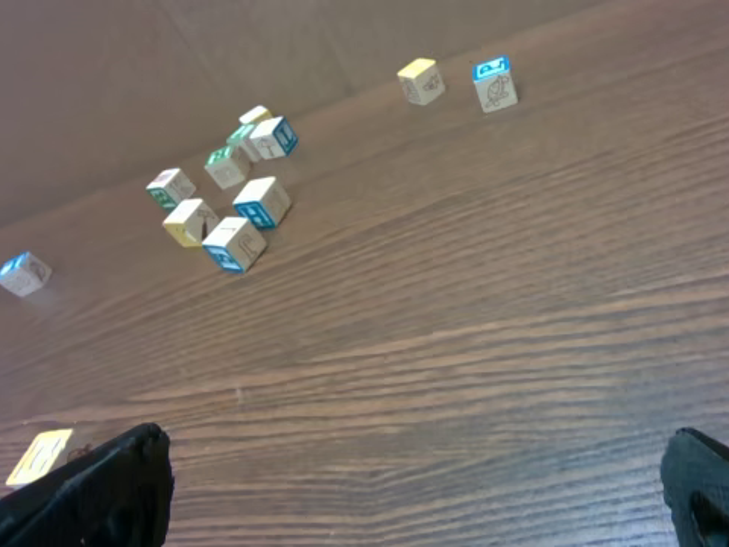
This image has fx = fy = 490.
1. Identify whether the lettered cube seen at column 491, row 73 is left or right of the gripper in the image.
Right
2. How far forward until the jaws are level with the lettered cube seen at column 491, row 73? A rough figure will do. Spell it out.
Fourteen inches
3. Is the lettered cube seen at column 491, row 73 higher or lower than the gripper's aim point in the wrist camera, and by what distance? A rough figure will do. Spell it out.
Two inches up
